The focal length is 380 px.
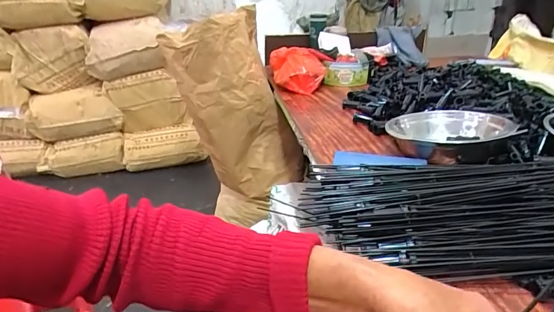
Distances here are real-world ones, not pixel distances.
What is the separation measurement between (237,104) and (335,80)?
322 mm

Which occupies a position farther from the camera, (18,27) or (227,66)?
(18,27)

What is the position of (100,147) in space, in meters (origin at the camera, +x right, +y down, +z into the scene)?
(-1.104, -0.053, 2.435)

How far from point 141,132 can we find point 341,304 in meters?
2.444

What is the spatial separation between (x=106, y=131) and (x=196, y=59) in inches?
59.22

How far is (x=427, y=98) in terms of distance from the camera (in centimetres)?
90.0

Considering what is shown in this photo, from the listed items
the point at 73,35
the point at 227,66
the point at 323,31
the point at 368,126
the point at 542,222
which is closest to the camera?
the point at 542,222

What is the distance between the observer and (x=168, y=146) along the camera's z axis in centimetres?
248.3

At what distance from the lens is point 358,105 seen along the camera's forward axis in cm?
97.9

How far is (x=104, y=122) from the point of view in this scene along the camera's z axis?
2329 millimetres

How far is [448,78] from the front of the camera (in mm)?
940

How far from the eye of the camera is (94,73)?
2.295 m

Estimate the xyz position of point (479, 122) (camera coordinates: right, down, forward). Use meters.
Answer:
(0.407, -0.066, 0.753)

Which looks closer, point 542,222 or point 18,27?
point 542,222

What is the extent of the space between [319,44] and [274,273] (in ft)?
3.932

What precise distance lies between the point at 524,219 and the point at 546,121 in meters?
0.339

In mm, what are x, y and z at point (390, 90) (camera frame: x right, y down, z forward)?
(312, -178, 1035)

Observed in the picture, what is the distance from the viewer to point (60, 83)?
2344 millimetres

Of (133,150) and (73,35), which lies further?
(133,150)

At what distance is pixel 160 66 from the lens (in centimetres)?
228.3

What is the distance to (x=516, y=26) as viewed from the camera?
201.8 centimetres

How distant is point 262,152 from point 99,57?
1506 millimetres

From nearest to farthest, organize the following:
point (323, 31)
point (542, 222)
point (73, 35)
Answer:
point (542, 222) < point (323, 31) < point (73, 35)
